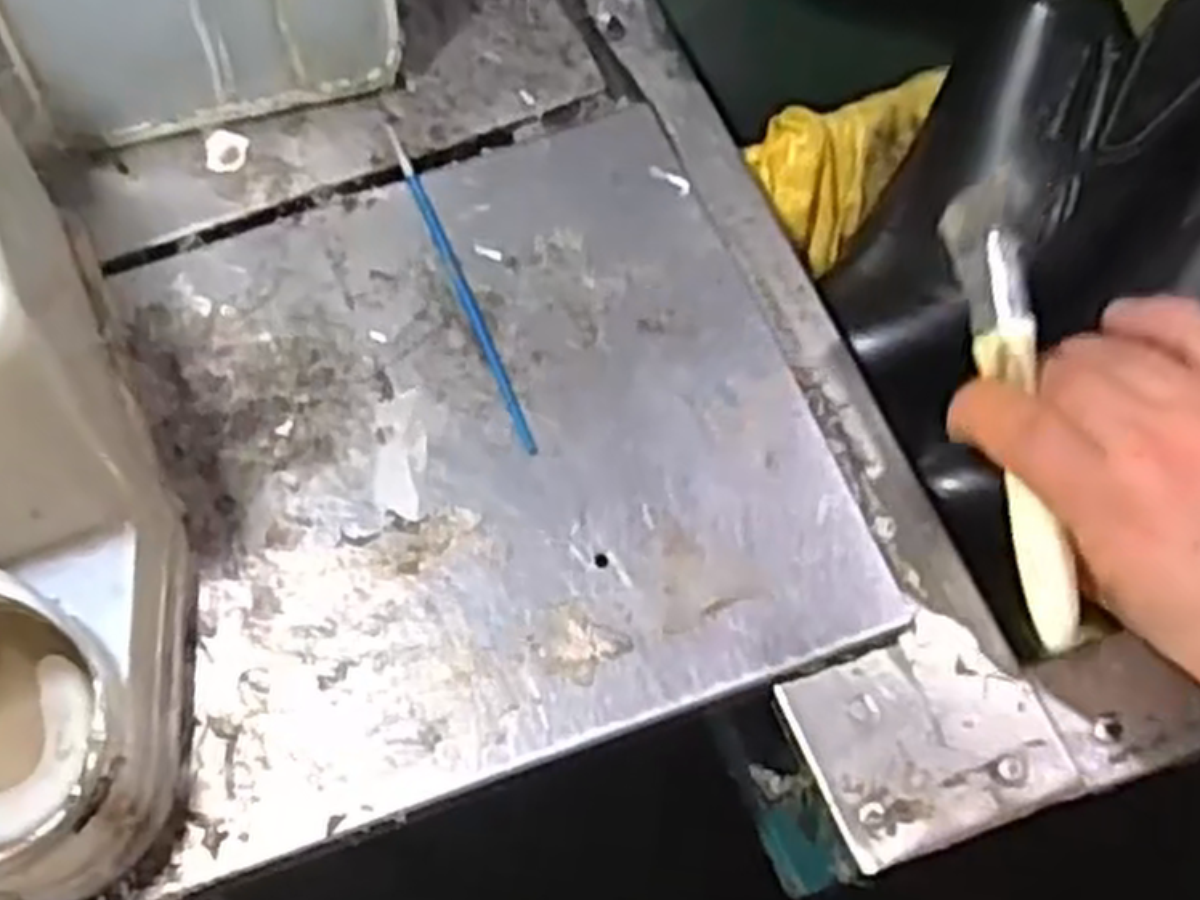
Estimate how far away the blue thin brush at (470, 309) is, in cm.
46.2
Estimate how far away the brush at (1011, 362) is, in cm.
40.5
